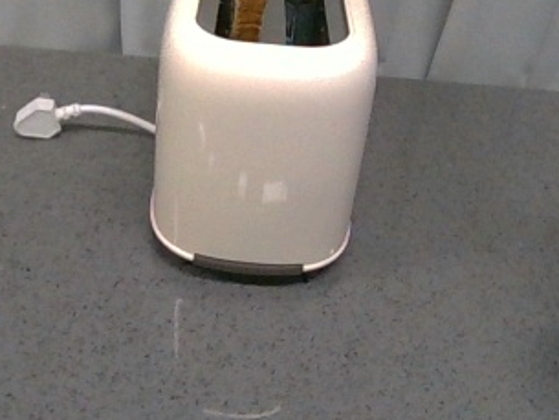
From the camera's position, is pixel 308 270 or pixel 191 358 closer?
pixel 191 358

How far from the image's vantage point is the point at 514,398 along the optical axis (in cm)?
44.5

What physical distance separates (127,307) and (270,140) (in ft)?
0.467

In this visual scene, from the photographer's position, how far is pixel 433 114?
0.688m

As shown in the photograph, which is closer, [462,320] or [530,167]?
[462,320]

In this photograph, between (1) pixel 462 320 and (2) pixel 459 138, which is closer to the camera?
(1) pixel 462 320

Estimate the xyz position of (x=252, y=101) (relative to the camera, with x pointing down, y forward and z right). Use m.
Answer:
(-0.059, 0.396, -0.015)

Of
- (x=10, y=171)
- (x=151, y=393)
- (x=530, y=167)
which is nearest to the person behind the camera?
(x=151, y=393)

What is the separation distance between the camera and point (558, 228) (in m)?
0.575

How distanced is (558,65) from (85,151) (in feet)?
1.524

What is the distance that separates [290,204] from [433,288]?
0.417 feet

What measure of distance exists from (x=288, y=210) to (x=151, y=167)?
166 millimetres

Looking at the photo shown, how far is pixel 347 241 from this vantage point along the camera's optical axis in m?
0.505

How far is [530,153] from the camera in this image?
0.653m

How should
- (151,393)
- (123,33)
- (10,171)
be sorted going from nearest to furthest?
(151,393), (10,171), (123,33)

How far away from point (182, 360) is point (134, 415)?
0.147 feet

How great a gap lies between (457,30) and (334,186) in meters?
0.321

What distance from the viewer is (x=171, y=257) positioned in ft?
1.629

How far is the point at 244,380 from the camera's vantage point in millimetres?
430

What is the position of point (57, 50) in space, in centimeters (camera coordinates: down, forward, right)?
(-16.0, 70.8, -22.3)

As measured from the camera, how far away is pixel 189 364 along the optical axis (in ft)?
1.421

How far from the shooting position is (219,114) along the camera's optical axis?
0.403m

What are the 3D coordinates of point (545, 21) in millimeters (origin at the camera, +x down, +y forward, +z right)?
(-176, 689, 247)
